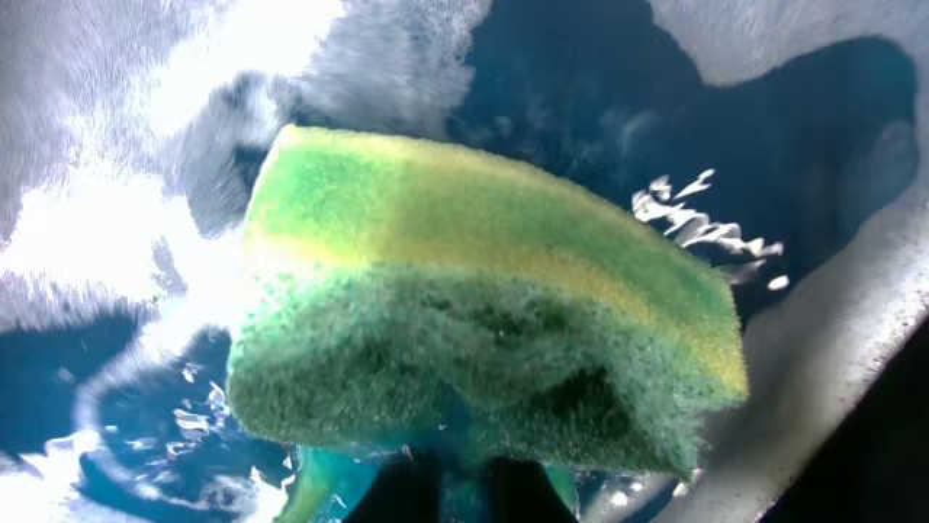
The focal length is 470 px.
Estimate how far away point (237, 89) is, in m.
0.070
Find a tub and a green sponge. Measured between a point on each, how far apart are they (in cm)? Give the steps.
Tub: pixel (755, 131), depth ≈ 7.2 cm
Green sponge: pixel (479, 320), depth ≈ 5.9 cm
Difference across the image ≈ 5.1 cm
Depth difference = 7.2 - 5.9 = 1.3 cm
Total distance = √(difference across the image² + depth difference²) = √(5.1² + 1.3²) = 5.3 cm
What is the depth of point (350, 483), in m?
0.088
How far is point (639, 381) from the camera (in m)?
0.064
